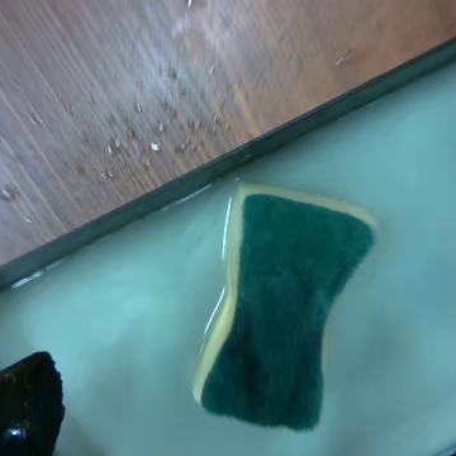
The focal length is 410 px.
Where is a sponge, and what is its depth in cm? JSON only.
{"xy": [299, 238], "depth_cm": 17.6}
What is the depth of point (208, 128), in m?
0.170
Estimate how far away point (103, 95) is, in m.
0.163
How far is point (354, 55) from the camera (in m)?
0.173
